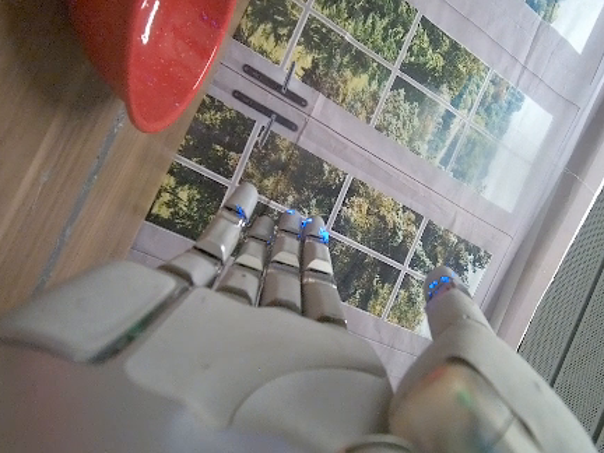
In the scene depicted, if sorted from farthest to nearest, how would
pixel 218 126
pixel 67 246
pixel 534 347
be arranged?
pixel 534 347 > pixel 218 126 > pixel 67 246

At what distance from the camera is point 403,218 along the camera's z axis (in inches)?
25.69

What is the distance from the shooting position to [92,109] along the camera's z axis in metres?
0.27

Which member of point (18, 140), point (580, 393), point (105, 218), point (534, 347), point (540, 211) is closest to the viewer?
point (18, 140)

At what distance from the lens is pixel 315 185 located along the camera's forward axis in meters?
0.61

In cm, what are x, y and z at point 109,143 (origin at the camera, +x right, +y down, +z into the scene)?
(-17.8, -7.2, 31.6)

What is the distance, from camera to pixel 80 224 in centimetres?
33.7

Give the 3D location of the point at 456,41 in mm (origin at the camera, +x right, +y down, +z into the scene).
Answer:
(321, -354, 626)

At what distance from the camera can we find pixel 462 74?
2.086ft

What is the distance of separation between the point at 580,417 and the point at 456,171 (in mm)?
1079

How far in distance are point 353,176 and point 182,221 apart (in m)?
0.33

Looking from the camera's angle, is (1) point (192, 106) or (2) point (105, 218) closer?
(2) point (105, 218)

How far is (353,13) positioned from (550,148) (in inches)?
21.08

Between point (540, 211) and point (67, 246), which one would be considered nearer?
point (67, 246)

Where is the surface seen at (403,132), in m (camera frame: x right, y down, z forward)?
(0.211, -0.179, 0.631)

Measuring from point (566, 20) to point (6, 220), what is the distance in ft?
3.26

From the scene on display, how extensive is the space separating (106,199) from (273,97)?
32.7cm

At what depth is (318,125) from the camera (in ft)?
1.97

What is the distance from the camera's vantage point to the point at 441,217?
26.20 inches

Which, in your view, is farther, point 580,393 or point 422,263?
point 580,393

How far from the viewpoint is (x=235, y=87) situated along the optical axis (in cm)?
57.1

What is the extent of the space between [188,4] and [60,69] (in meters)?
0.11

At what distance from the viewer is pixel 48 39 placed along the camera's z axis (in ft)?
0.63
